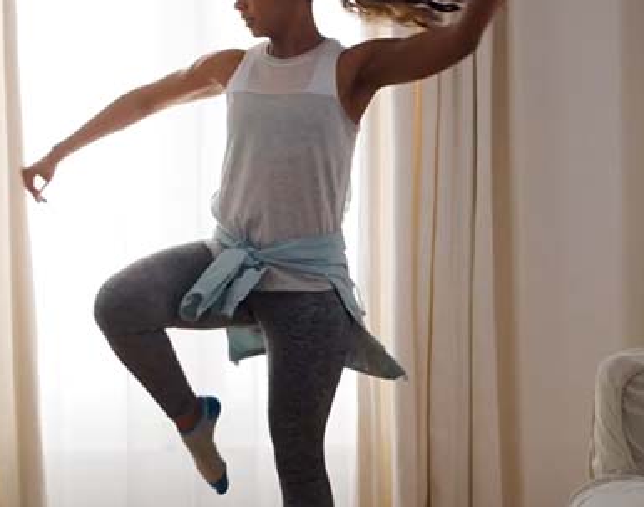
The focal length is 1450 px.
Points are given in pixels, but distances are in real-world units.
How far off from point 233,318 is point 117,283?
0.99 feet

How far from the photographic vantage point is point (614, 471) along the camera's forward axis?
8.45 ft

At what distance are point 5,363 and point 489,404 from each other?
1.32 m

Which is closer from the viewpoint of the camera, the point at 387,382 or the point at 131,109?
the point at 131,109

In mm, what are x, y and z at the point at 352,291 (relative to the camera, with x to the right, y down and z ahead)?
(67, 85, 3210)

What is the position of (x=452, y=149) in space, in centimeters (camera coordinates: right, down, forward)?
(36, -28, 401)

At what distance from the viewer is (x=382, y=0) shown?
315 centimetres

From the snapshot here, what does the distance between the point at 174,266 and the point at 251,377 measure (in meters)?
1.05

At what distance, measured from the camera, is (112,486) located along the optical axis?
13.0ft

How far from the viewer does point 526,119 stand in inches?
165

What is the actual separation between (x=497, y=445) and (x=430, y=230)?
0.63 metres

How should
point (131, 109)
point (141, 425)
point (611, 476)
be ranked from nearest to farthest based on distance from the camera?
1. point (611, 476)
2. point (131, 109)
3. point (141, 425)

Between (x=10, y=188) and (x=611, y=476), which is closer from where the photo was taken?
(x=611, y=476)

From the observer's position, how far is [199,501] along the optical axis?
395cm

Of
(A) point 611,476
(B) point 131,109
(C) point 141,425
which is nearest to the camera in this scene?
(A) point 611,476

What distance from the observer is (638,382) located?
2.58 meters

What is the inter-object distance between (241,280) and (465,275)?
116 centimetres

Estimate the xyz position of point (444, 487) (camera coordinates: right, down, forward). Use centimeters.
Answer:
(34, 64, 396)

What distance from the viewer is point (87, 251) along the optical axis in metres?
3.96

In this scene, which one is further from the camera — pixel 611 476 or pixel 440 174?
pixel 440 174

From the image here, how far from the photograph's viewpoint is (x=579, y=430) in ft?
13.7

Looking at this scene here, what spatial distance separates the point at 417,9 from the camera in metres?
3.16

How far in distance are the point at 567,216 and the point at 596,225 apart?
9 cm
